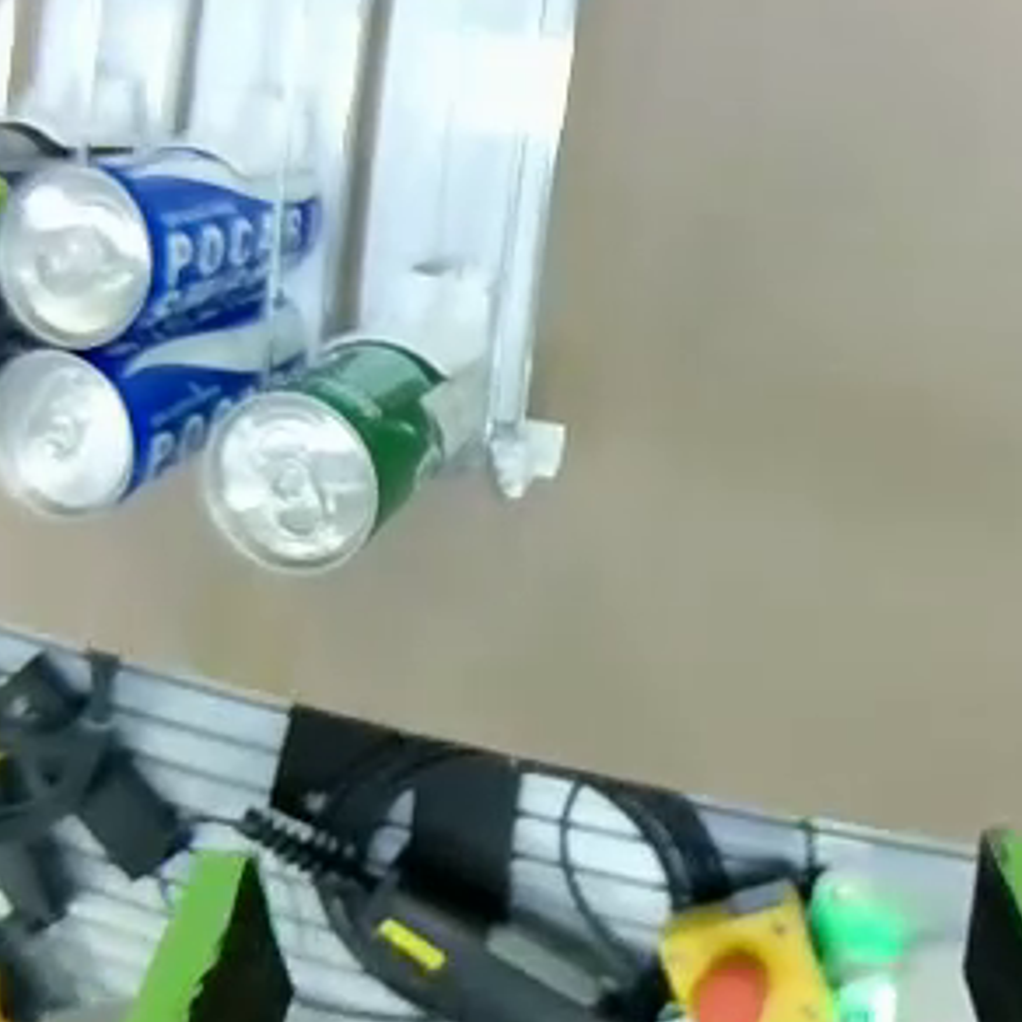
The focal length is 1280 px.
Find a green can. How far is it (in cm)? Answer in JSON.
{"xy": [320, 456], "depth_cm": 33.3}
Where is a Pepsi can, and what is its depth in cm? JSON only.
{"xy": [148, 246], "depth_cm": 32.5}
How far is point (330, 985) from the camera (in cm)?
75.6
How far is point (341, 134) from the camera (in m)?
0.44
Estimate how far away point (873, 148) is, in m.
0.43
